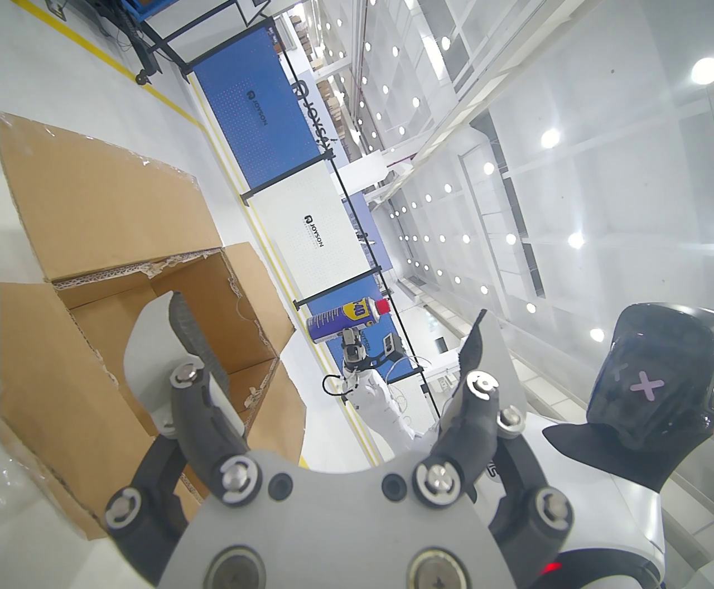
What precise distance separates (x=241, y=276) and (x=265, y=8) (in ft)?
11.140

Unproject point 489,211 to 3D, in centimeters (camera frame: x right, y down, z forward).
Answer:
(314.0, -187.7, 555.4)

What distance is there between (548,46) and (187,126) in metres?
4.804

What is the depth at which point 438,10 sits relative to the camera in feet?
13.129

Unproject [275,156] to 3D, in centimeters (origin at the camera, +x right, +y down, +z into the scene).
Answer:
(-73.6, -160.7, 295.2)

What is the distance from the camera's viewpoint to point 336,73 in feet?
20.309

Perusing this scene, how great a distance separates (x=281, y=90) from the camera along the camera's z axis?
276.5 centimetres

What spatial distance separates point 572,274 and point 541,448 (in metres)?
5.524

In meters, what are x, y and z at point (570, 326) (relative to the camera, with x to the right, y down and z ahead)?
(4.317, 0.506, 4.836)

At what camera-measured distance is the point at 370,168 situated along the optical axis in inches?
229.98

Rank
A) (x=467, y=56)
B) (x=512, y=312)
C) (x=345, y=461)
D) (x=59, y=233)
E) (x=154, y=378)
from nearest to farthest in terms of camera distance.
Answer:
1. (x=154, y=378)
2. (x=59, y=233)
3. (x=345, y=461)
4. (x=467, y=56)
5. (x=512, y=312)

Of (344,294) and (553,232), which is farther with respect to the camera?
(553,232)

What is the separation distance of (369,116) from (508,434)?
8.383m

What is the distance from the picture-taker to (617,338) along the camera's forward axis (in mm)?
404

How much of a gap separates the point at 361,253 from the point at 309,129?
1462mm

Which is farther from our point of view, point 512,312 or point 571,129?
point 512,312

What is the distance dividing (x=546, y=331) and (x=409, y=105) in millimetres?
5849

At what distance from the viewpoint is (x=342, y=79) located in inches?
255.52

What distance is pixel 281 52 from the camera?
2856 millimetres

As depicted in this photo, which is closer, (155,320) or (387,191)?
(155,320)

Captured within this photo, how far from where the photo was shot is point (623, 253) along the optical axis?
3.570m

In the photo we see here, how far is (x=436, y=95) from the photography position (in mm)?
4887

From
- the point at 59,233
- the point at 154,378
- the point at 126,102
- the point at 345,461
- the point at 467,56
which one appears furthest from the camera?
the point at 467,56
